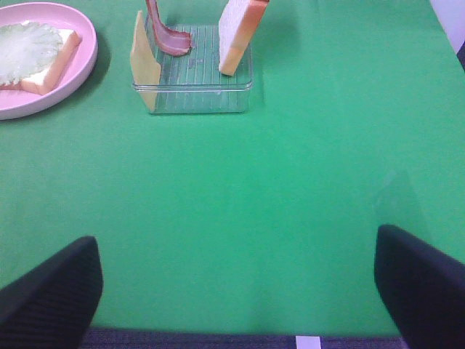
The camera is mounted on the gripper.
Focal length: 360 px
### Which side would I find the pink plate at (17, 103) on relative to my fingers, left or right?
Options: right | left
left

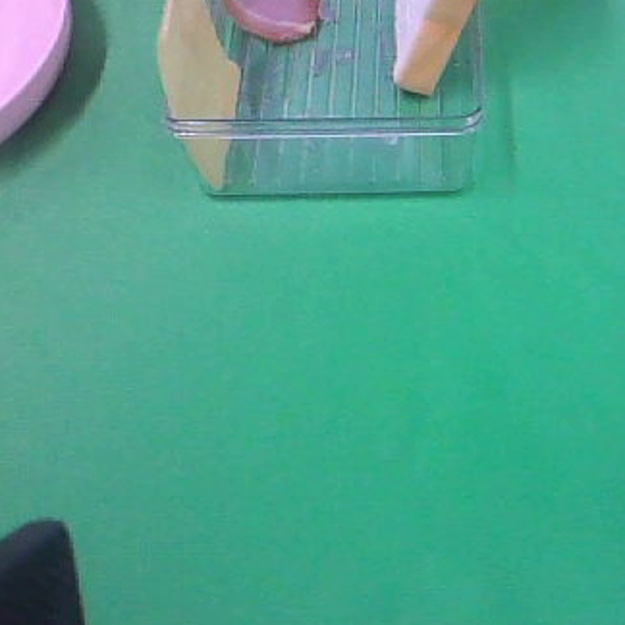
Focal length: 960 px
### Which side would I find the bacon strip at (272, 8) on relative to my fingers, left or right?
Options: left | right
left

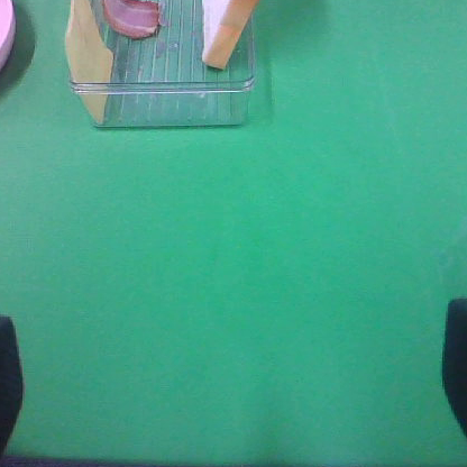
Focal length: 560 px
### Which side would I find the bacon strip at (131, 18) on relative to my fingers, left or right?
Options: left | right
left

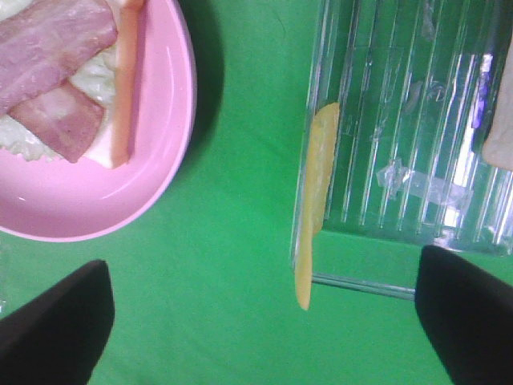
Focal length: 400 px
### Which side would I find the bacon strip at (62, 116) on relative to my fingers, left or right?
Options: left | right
left

